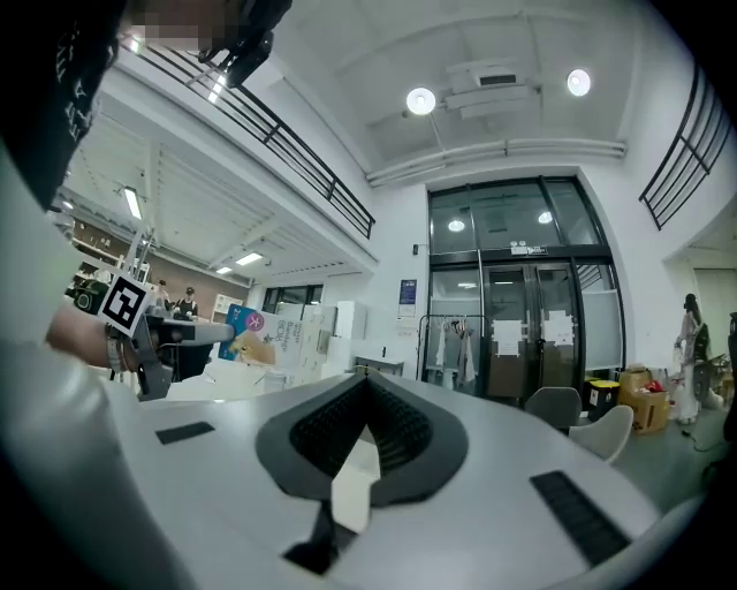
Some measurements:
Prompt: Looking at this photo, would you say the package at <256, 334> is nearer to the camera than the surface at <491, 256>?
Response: yes

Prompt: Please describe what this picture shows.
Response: Dark gripper jaws are in the foreground, with a person holding a device with a black-and-white square marker on the left, a blue printed package nearby, and clothes on a rack, glass doors, chairs and cardboard boxes in the white room behind.

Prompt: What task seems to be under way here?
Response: Someone seems to be handling a colourful blue package with hand-held grippers, perhaps to record a demonstration.

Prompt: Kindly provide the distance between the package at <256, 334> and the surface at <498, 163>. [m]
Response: ~4.5 meters

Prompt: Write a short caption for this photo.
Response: A fisheye view from a gripper in a bright, high-ceilinged white room with glass doors.

